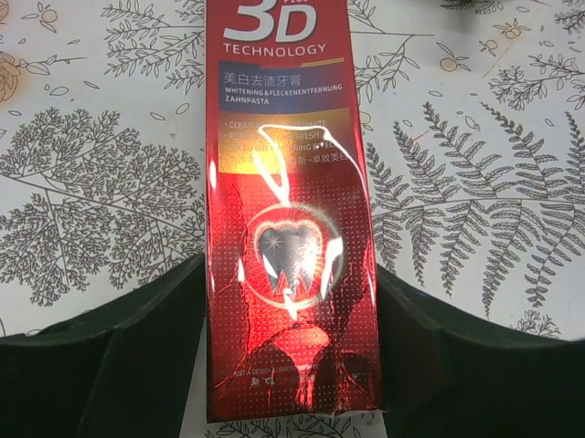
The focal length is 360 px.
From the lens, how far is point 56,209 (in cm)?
15.7

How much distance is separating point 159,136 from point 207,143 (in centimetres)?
5.6

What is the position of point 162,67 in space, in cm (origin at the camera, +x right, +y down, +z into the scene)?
(-6.1, -7.7, 17.5)

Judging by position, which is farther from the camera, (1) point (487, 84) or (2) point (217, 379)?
(1) point (487, 84)

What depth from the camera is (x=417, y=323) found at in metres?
0.081

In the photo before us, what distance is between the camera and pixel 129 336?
77 mm

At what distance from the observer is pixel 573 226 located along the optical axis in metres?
0.164

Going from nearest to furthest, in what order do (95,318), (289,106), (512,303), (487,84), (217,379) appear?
1. (95,318)
2. (217,379)
3. (289,106)
4. (512,303)
5. (487,84)

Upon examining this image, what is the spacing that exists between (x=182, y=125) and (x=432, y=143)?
120mm

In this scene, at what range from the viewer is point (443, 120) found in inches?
6.86

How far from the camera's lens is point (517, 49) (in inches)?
7.31

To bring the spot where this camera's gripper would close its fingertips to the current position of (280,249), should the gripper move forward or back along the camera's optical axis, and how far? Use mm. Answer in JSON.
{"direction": "back", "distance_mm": 35}

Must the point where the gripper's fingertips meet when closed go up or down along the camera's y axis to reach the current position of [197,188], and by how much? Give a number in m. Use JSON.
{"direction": "up", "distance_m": 0.033}

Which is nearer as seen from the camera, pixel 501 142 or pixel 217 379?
pixel 217 379

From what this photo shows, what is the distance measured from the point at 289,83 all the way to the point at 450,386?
0.108m

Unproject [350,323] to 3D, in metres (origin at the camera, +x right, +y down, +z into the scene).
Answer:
(0.020, 0.031, 0.109)

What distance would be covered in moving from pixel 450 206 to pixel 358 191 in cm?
6.7

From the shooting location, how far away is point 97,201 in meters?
0.158

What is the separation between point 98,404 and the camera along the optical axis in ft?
0.215

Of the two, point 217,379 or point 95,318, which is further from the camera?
point 217,379

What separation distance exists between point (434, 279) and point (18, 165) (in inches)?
7.60

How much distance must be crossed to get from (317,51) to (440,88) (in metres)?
0.079

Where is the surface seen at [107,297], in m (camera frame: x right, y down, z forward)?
(-0.074, 0.032, 0.149)

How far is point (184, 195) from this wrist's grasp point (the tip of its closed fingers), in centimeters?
5.4

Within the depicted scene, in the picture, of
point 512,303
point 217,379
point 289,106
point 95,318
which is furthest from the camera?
point 512,303

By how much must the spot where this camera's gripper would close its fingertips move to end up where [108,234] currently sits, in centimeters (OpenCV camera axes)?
(-7.6, -1.3, 0.6)

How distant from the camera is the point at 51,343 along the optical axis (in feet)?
0.185
